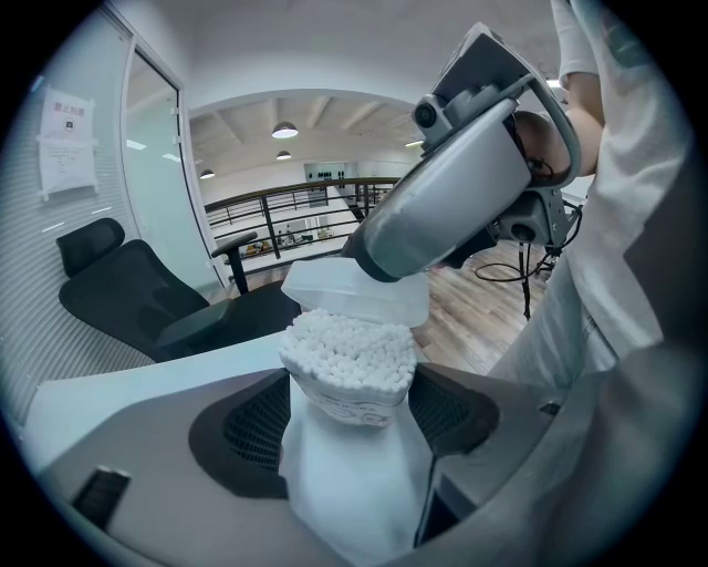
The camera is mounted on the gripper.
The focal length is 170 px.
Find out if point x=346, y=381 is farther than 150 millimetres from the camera nope
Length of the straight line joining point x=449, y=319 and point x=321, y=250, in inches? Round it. around 71 inches
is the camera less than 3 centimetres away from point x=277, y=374 nope
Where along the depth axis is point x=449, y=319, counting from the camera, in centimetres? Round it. around 121 centimetres
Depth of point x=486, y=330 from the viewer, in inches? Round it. around 42 inches
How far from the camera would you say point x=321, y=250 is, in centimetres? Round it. around 229 centimetres
